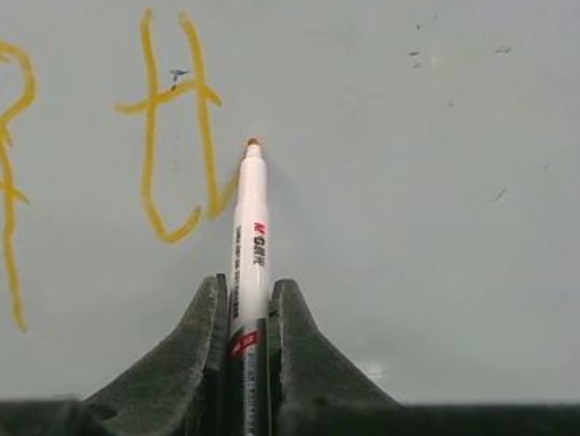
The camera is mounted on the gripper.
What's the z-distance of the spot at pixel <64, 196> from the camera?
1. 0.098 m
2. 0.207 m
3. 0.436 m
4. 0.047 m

2

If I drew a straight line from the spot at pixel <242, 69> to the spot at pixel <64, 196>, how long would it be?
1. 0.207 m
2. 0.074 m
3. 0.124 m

2

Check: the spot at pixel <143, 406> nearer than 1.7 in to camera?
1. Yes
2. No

2

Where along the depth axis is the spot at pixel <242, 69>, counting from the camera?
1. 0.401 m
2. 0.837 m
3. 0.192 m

3

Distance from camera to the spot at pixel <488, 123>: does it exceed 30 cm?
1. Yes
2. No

2

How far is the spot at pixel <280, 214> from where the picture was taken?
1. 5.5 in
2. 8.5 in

2

